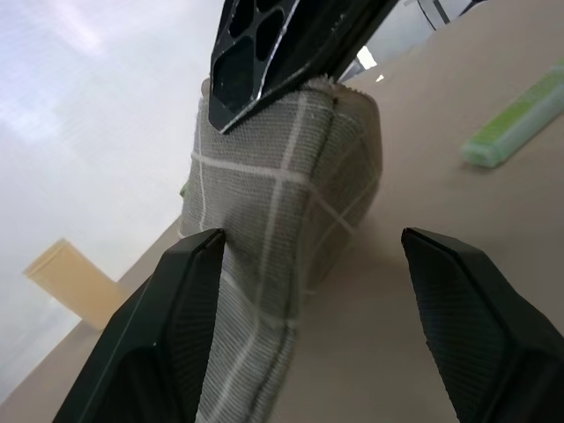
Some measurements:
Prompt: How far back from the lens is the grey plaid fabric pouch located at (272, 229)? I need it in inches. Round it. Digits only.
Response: 4

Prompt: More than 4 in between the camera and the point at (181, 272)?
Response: No

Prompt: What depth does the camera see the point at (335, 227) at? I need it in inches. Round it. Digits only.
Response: 4

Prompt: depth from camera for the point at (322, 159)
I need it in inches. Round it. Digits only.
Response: 3

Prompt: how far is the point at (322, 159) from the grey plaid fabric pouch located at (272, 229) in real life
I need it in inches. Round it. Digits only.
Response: 1

